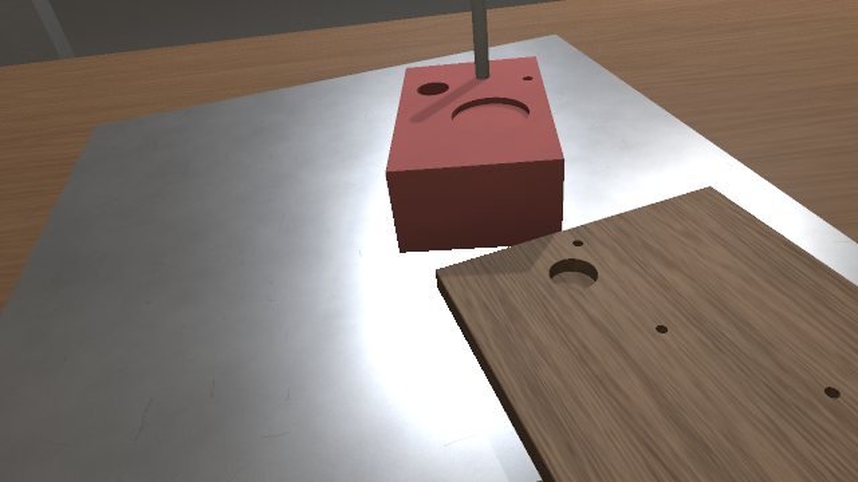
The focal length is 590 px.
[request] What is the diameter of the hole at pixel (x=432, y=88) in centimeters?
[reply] 2.0 centimeters
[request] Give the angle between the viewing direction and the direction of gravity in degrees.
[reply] 53 degrees
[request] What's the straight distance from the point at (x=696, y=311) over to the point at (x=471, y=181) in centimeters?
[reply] 11.9 centimeters
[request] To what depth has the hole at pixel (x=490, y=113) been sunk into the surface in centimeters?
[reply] 0.4 centimeters
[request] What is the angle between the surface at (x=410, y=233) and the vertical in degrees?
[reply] 0 degrees
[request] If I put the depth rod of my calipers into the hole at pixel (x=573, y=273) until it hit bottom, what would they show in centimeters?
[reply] 0.8 centimeters
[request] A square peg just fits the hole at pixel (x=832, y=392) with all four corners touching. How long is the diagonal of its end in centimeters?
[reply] 0.5 centimeters
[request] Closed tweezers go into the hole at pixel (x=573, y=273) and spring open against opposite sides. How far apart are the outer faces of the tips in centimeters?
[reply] 2.3 centimeters
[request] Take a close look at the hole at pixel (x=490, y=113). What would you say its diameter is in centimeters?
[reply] 4.4 centimeters
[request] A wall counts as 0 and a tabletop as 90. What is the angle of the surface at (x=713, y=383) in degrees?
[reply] 90 degrees
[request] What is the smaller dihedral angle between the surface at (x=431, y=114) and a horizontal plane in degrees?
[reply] 0 degrees
